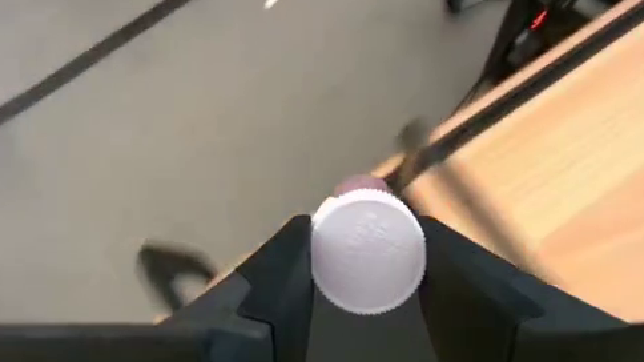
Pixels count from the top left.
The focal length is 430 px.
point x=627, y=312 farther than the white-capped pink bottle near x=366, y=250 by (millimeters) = 212
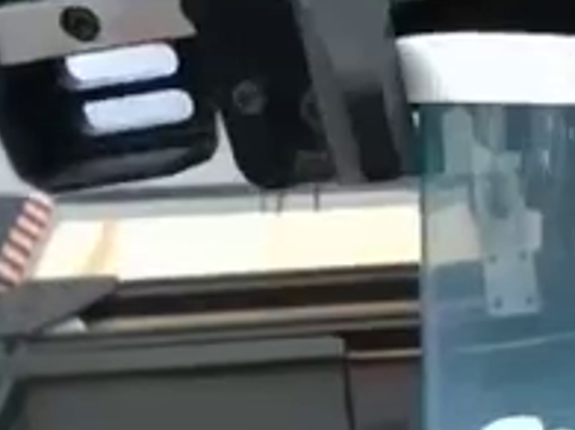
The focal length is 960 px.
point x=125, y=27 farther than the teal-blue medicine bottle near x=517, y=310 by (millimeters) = 75
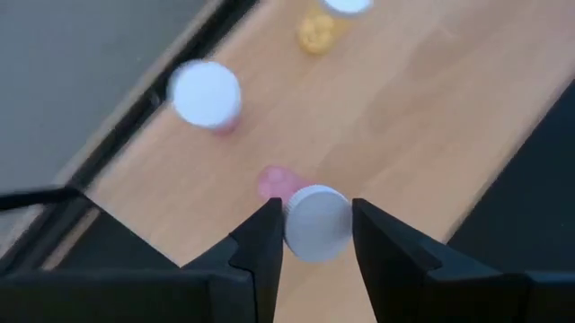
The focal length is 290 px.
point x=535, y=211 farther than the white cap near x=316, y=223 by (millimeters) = 134
